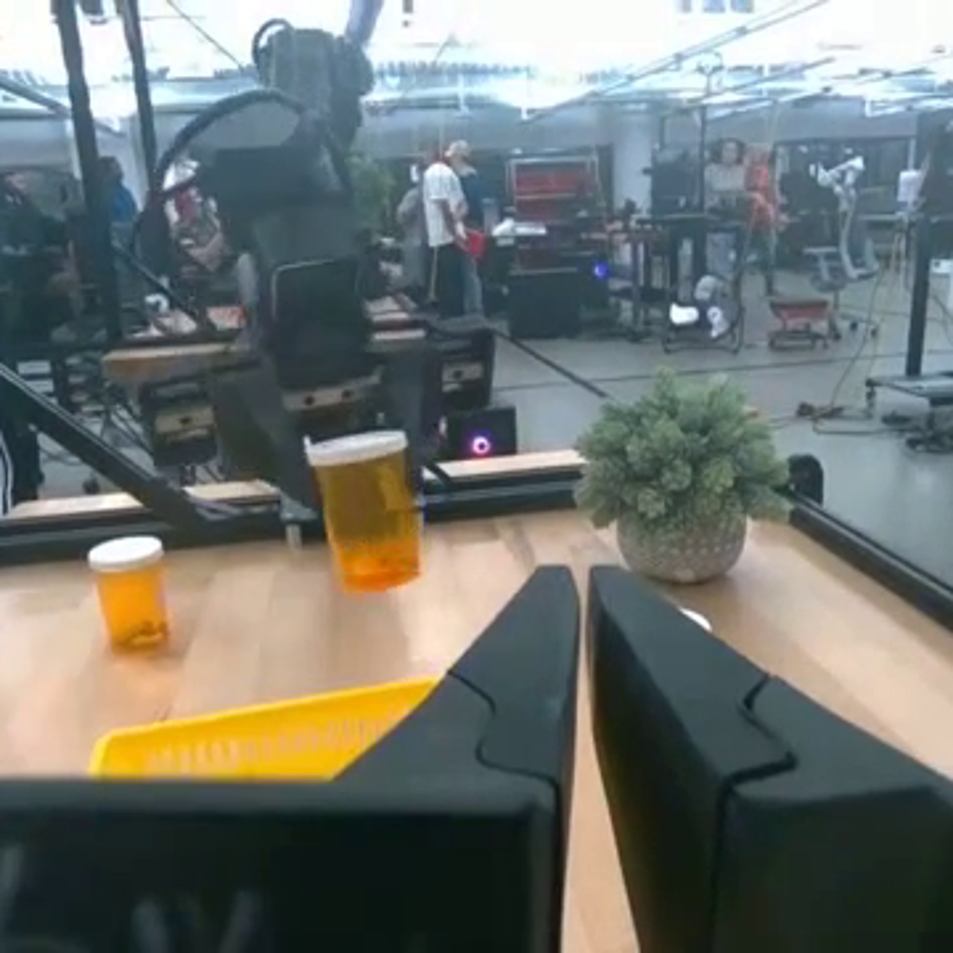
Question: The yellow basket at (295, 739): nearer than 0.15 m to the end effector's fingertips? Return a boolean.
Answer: false

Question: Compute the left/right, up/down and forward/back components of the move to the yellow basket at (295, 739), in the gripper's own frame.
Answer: left: 0.098 m, then down: 0.190 m, then forward: 0.216 m

